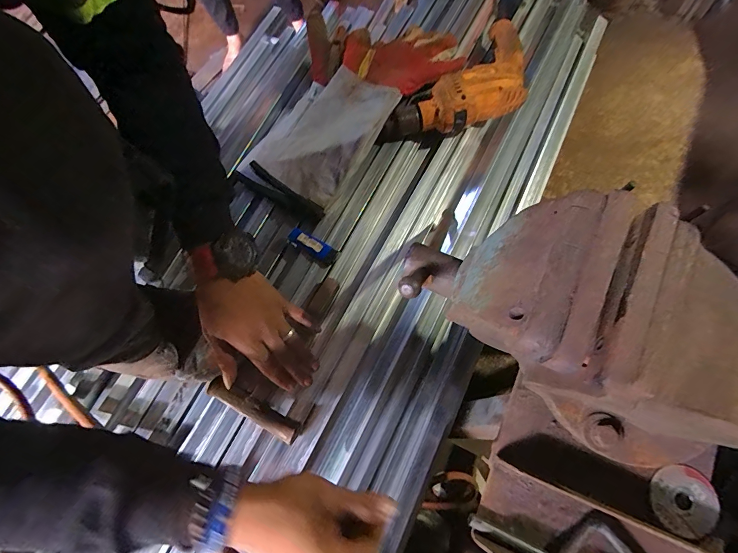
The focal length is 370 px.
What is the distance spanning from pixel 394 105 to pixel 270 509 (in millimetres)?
538

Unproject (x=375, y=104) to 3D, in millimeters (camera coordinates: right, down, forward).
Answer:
(10, -273, 587)

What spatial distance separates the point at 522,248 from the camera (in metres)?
0.274

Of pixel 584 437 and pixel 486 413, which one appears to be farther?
pixel 486 413

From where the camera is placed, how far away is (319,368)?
474 mm

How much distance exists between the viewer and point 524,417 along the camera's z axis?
39.6 cm

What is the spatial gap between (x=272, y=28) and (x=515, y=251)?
3.470 feet

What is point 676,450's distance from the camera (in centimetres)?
35.1

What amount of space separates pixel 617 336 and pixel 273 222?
1.619ft

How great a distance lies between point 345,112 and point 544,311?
500mm

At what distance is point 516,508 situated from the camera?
1.210 ft

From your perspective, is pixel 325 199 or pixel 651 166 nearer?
pixel 325 199

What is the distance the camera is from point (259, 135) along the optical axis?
731 millimetres

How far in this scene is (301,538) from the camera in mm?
272

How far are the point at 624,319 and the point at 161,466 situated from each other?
0.365m

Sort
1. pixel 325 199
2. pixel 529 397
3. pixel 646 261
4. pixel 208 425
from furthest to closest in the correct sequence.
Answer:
pixel 325 199
pixel 208 425
pixel 529 397
pixel 646 261

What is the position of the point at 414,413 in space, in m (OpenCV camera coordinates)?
(0.061, 0.186, 0.501)

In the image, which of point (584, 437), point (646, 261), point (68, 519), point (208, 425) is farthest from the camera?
point (208, 425)

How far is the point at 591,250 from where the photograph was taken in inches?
9.68

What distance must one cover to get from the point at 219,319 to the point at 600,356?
34.5 centimetres

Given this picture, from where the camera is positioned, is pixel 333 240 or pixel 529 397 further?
pixel 333 240

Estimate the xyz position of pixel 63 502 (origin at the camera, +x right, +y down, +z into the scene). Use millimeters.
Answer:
(-221, 164, 268)

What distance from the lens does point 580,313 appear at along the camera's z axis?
22.6 centimetres
